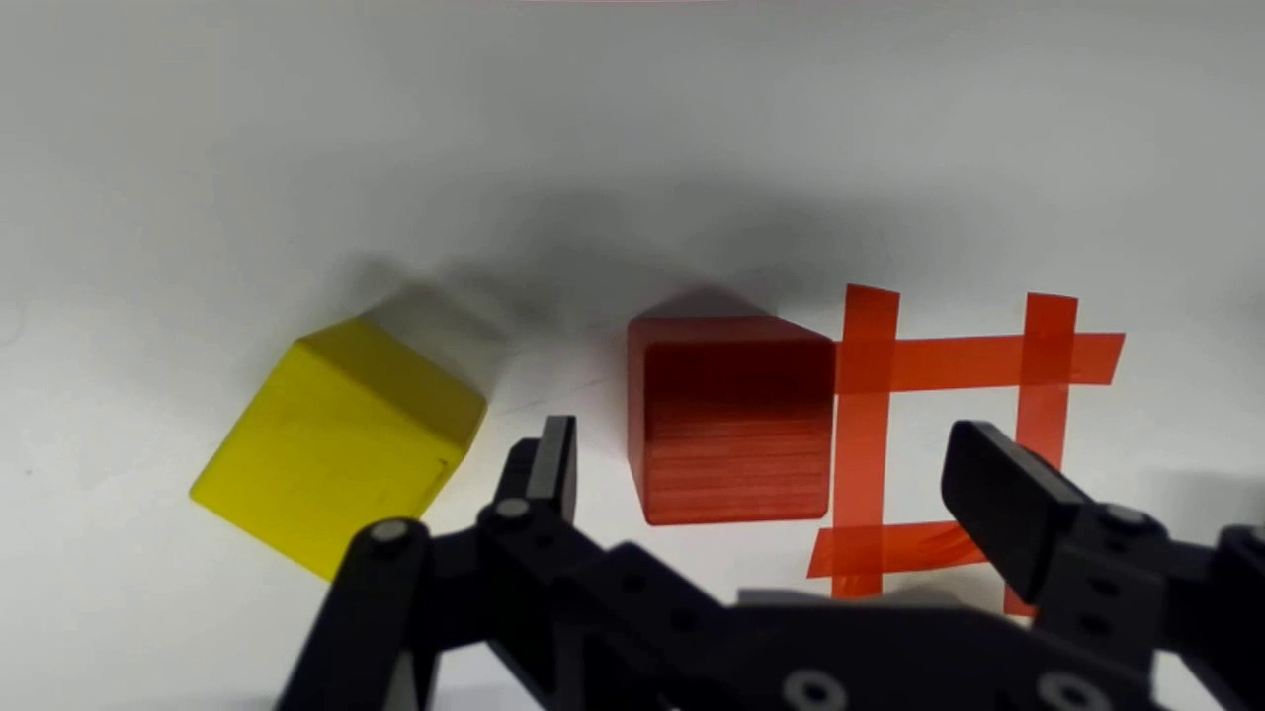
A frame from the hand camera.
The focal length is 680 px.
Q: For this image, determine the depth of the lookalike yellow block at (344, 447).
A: Close to 165 mm.
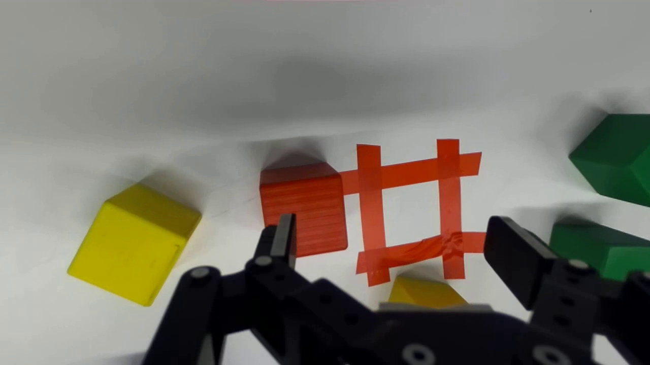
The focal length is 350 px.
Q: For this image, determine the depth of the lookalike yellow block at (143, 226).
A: Close to 196 mm.
